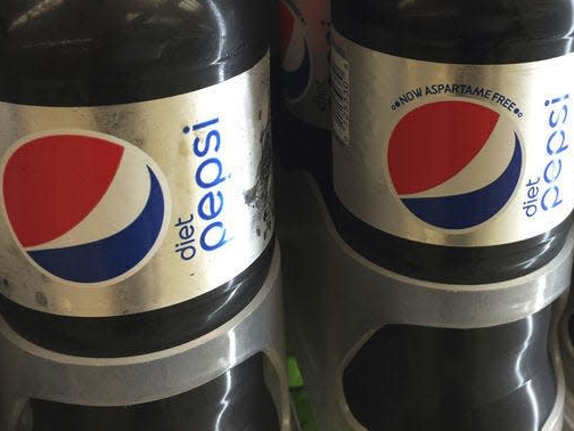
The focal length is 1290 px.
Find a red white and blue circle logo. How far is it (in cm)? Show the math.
Pixel: (83, 204)
Opposite edges: (3, 165), (157, 241)
Span in pixels = sqrt((157 - 3)^2 + (241 - 165)^2) = 172 px
Actual span: about 3.6 cm
Distance = focal length * actual span / span in pixels = 1290 * 3.6 / 172 = 27.0 cm
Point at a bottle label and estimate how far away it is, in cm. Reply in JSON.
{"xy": [120, 196], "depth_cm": 26.9}
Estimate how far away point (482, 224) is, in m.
0.299
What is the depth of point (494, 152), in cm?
29.2
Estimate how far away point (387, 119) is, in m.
0.296
